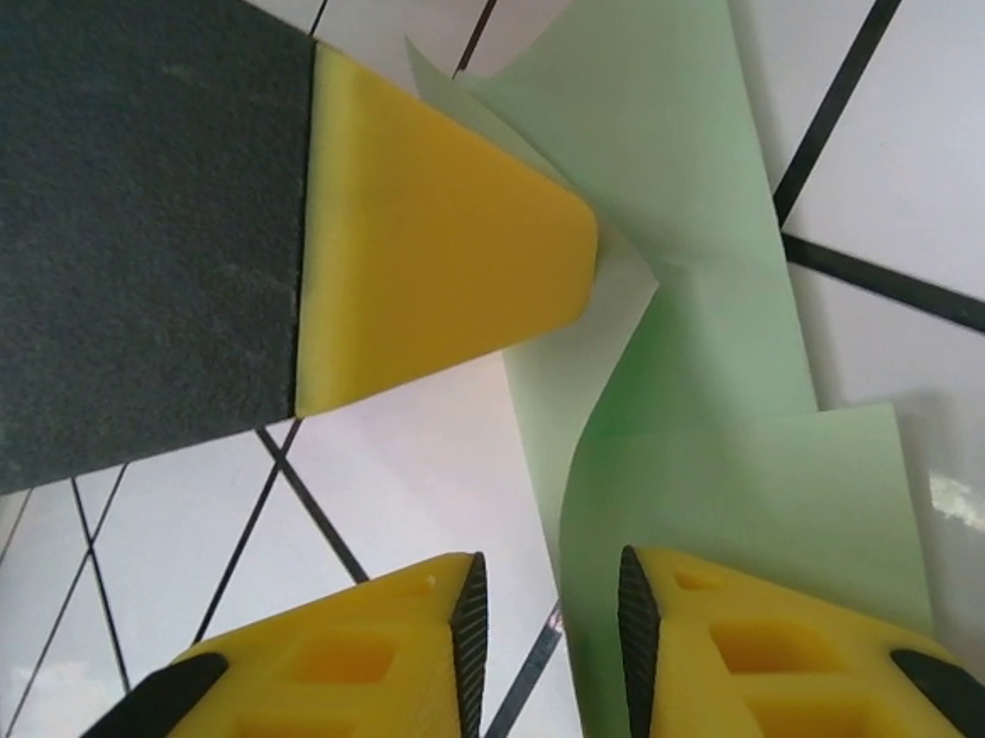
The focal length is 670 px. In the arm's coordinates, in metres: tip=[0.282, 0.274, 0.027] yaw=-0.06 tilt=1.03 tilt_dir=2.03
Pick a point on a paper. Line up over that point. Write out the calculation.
Paper: at (708, 457)
Going straight down, the gripper lands at: (621, 586)
Offset right in the image ≈ 0.017 m
Offset up in the image ≈ 0.018 m
Image right, in the arm's axes = (cos(yaw), sin(yaw)) = (cos(-0.06), sin(-0.06)) = (0.998, -0.060)
Image up, in the arm's axes = (-sin(yaw), cos(yaw)) = (0.060, 0.998)
Move = offset right × image right + offset up × image up = 0.017 × (0.998, -0.060) + 0.018 × (0.060, 0.998) = (0.018, 0.017) m
New position = tip + move = (0.282, 0.274) + (0.018, 0.017) = (0.300, 0.291) m
Length of the move = √(0.018² + 0.017²) = 0.025 m
Lined up before moving (within 0.02 m)? 0.025 ≥ 0.02, so no
